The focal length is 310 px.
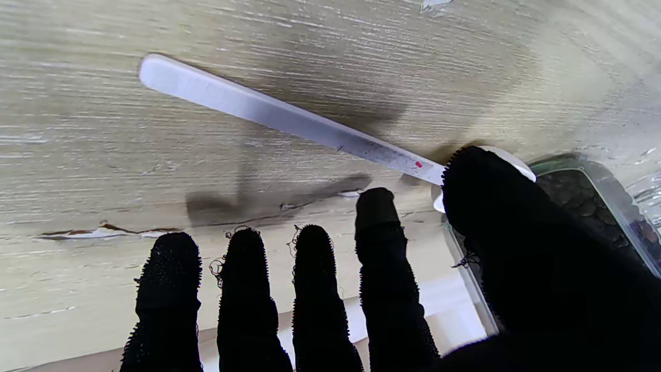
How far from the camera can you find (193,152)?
4.22 inches

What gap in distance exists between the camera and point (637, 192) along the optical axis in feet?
1.014

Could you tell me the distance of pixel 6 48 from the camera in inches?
2.50

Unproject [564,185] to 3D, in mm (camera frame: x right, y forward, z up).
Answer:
(143, 192, 1)

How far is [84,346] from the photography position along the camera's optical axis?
33.7 centimetres

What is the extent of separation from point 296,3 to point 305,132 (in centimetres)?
4.6

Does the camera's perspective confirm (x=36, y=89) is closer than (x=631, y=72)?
Yes

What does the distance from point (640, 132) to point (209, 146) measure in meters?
0.265

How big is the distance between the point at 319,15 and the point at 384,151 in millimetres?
69

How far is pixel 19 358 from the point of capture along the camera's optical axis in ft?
1.007

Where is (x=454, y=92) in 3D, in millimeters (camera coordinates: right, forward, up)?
(46, 116, 35)

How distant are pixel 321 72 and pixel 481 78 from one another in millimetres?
61

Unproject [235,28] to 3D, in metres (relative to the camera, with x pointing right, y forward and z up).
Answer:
(-0.023, 0.074, 0.037)

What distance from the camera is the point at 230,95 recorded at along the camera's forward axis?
0.283ft

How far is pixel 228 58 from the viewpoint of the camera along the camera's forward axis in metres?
0.080

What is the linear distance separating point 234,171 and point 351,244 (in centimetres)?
14.8

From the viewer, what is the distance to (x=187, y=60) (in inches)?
3.05

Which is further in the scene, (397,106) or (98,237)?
(98,237)

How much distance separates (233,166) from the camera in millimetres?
120

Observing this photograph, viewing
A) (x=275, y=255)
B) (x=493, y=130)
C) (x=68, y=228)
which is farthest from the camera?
(x=275, y=255)

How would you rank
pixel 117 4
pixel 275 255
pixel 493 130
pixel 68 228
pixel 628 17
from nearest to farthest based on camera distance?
pixel 117 4 < pixel 628 17 < pixel 68 228 < pixel 493 130 < pixel 275 255

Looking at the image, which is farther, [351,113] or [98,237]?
[98,237]

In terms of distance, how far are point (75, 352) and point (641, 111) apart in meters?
0.551
